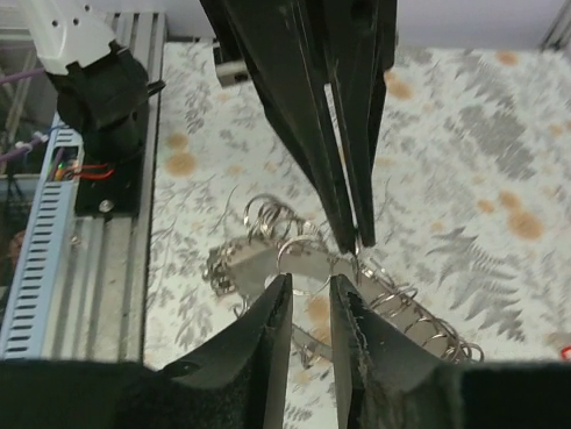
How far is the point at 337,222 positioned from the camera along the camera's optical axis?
0.539 ft

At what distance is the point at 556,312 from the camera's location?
50.6cm

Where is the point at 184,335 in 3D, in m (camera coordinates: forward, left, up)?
(0.464, 0.102, -0.123)

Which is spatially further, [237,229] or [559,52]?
[559,52]

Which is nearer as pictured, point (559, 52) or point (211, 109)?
point (211, 109)

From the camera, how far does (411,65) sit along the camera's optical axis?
2.455 ft

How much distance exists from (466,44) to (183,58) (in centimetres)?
53.5

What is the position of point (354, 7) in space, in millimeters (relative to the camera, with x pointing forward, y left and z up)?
(137, -21, 62)

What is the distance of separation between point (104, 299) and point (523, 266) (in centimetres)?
48.5

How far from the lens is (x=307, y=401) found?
0.434 metres

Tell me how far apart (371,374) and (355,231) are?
0.331 ft

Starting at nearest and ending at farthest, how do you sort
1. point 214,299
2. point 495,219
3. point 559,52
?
point 214,299
point 495,219
point 559,52

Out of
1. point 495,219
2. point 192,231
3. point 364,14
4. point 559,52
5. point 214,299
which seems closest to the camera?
point 364,14

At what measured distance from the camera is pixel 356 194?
0.160 metres

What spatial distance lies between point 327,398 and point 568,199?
17.33 inches

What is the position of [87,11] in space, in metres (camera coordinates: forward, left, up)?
(0.447, 0.188, 0.194)

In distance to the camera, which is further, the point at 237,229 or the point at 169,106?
the point at 169,106

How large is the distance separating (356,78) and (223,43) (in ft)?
0.224

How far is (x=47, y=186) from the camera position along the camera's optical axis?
0.557m

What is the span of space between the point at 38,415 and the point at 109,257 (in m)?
0.508

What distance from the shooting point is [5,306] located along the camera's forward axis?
0.476m

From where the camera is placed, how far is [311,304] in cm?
49.3

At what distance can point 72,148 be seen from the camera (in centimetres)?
59.4
